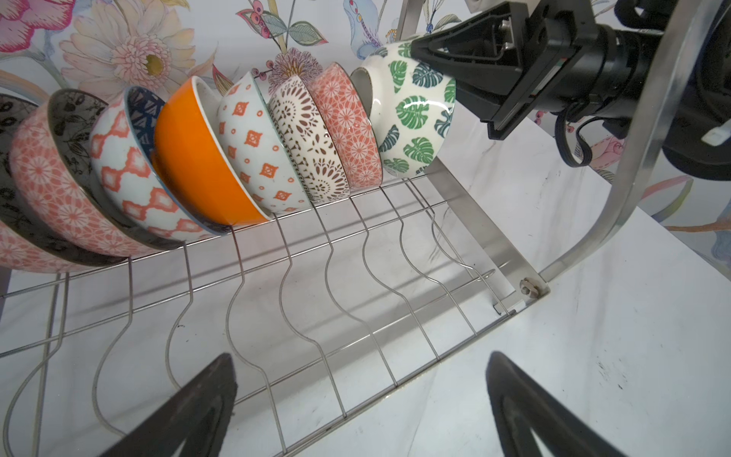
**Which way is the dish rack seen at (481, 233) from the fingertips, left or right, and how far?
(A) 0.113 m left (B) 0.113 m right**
B

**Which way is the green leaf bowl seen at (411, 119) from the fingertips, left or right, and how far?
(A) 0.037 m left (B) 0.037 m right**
B

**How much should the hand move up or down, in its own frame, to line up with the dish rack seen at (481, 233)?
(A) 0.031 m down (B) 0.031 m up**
A

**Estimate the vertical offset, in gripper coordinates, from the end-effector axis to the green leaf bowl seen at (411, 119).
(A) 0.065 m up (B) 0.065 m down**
A

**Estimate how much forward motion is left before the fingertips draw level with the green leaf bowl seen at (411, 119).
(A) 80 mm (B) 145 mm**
B

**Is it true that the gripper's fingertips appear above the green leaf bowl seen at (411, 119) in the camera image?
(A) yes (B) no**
B

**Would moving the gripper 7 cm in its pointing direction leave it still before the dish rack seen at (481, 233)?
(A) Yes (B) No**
A

